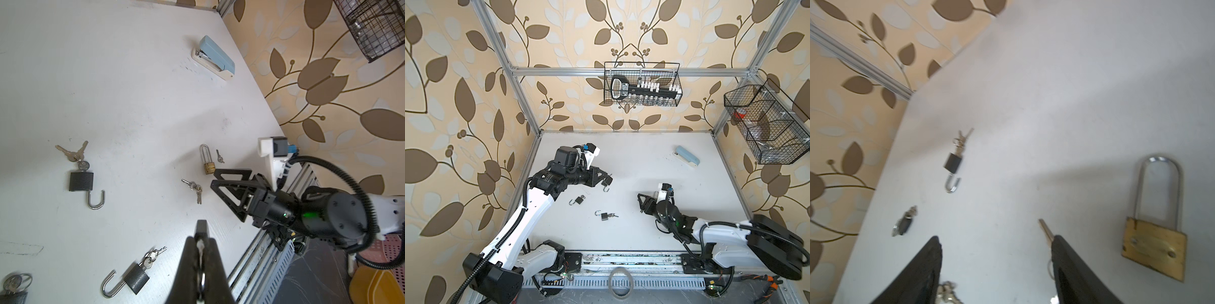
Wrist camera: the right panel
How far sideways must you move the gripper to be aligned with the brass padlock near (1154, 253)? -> My estimate is 10 centimeters to the right.
